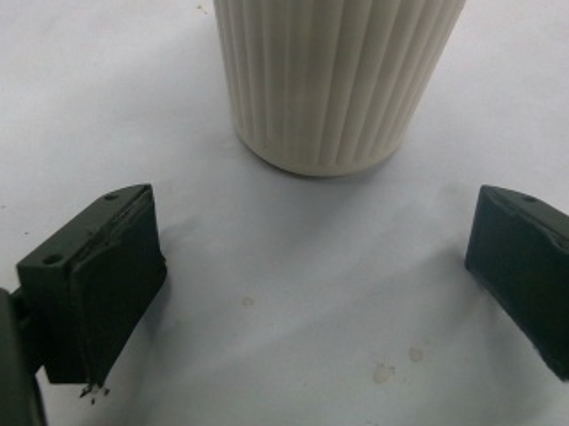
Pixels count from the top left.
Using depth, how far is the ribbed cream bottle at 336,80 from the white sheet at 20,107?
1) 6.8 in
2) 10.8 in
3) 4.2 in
3) 4.2 in
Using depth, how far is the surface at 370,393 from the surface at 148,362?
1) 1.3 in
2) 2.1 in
2) 2.1 in
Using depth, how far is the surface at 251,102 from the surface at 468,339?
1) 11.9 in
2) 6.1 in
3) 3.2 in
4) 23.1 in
3) 3.2 in
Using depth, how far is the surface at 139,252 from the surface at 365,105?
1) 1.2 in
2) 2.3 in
2) 2.3 in
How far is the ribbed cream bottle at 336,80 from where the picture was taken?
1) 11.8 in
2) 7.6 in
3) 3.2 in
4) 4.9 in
3) 3.2 in
